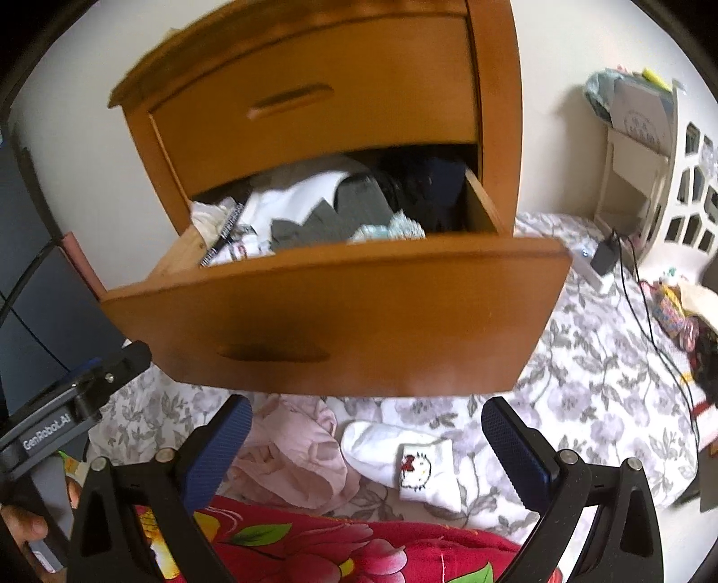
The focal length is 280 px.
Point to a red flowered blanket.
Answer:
[337,551]

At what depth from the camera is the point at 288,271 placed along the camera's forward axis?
5.33 inches

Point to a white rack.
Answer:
(673, 179)

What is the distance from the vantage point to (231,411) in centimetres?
9.1

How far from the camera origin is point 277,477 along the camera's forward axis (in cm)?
28.5

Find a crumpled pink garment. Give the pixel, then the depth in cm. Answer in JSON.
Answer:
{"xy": [295, 457], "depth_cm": 27.3}

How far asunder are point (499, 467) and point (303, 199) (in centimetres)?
39.9

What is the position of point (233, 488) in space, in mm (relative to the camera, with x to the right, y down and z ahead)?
(-182, 245, 294)

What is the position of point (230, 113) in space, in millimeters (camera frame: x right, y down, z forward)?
(-150, -224, 222)

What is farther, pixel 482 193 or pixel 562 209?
pixel 562 209

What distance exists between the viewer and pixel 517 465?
76 millimetres

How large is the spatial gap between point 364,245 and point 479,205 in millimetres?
150

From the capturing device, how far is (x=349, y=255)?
0.425ft

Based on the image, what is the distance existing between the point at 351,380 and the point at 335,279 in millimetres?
103

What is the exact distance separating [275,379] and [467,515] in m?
0.26

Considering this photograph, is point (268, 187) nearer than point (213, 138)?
No

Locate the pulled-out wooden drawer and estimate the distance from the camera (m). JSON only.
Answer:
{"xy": [337, 314], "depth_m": 0.156}

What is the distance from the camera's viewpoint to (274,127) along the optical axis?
0.24 m

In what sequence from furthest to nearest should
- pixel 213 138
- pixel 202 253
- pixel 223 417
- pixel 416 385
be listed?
pixel 202 253, pixel 213 138, pixel 416 385, pixel 223 417

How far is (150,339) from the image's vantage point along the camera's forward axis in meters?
0.21

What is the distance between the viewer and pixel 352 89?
20.4 cm
